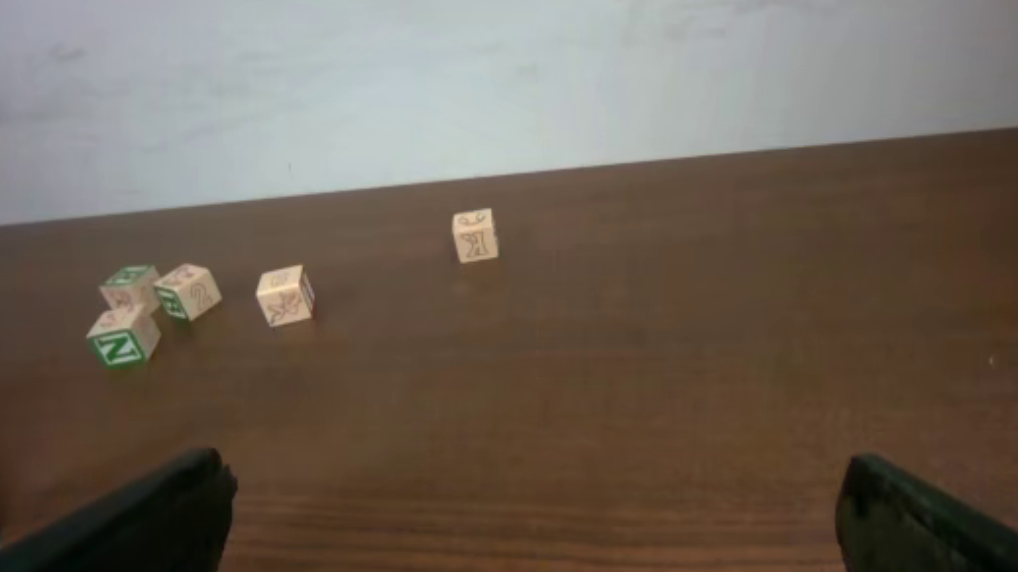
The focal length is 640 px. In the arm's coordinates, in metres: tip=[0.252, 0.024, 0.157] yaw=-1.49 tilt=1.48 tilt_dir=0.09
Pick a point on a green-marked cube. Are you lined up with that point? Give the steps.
Green-marked cube: pixel (124, 337)
Going straight down, the gripper lands: below the picture
Error right in the picture ≈ -0.305 m
Error up in the picture ≈ 0.282 m
Picture right, in the arm's axes = (cos(yaw), sin(yaw)) = (cos(-1.49), sin(-1.49)) = (0.081, -0.997)
Picture up, in the arm's axes = (-sin(yaw), cos(yaw)) = (0.997, 0.081)
Move = error right × picture right + error up × picture up = -0.305 × (0.081, -0.997) + 0.282 × (0.997, 0.081) = (0.256, 0.327) m
Target = tip + move = (0.252, 0.024) + (0.256, 0.327) = (0.508, 0.351) m
Distance to move = √(0.256² + 0.327²) = 0.415 m
Lined up (within 0.02 m)? 0.415 ≥ 0.02, so no
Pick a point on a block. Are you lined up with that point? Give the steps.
Block: pixel (285, 293)
Going straight down, the gripper lands: below the picture
Error right in the picture ≈ -0.197 m
Error up in the picture ≈ 0.308 m
Picture right, in the arm's axes = (cos(yaw), sin(yaw)) = (cos(-1.49), sin(-1.49)) = (0.081, -0.997)
Picture up, in the arm's axes = (-sin(yaw), cos(yaw)) = (0.997, 0.081)
Move = error right × picture right + error up × picture up = -0.197 × (0.081, -0.997) + 0.308 × (0.997, 0.081) = (0.291, 0.221) m
Target = tip + move = (0.252, 0.024) + (0.291, 0.221) = (0.543, 0.245) m
Distance to move = √(0.291² + 0.221²) = 0.365 m
Lined up (within 0.02 m)? 0.365 ≥ 0.02, so no
